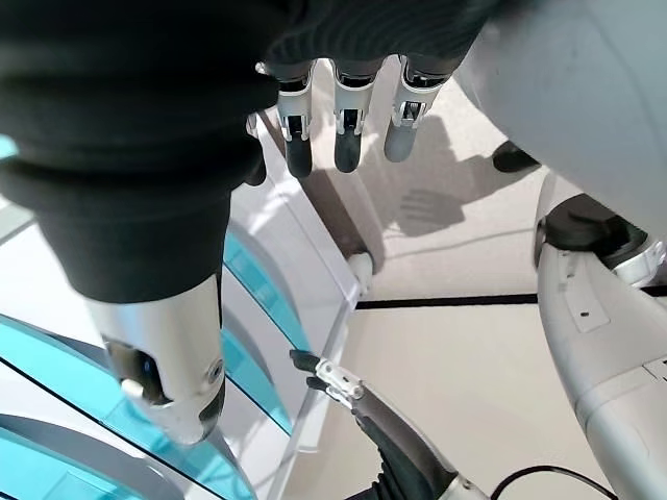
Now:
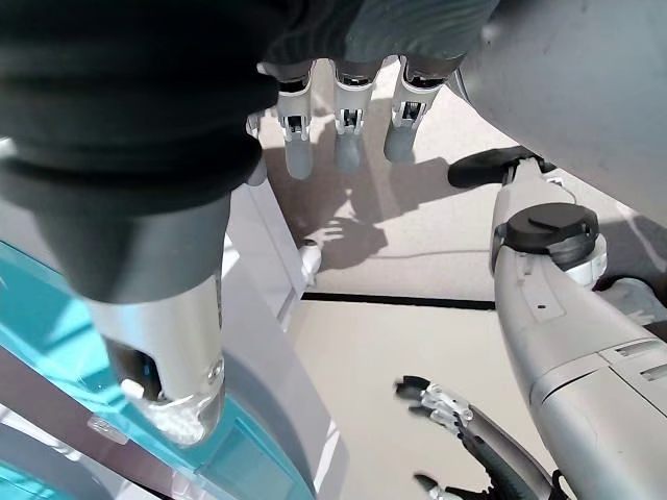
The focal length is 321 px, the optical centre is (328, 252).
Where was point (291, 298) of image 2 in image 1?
[344, 309]
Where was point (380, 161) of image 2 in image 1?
[417, 160]
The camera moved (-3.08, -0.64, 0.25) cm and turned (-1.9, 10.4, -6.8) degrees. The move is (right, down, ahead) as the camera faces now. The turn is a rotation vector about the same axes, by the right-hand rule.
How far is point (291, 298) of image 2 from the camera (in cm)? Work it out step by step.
Match in image 1: (344, 309)
Lens distortion: small
With the camera's turn undone = (344, 309) rotated by (1.9, -10.4, 6.8) degrees = (279, 297)
Disparity in x = 279 − 291 = -12 px
Pixels from centre = 279 − 328 = -49 px
Depth = (focal length × move right − pixels from centre × move ahead) / disparity = (321 × (-3.08) − (-49) × 0.25) / (-12) = (-988.68 − (-12.25)) / (-12) = -976.43 / (-12) = 81.4 cm
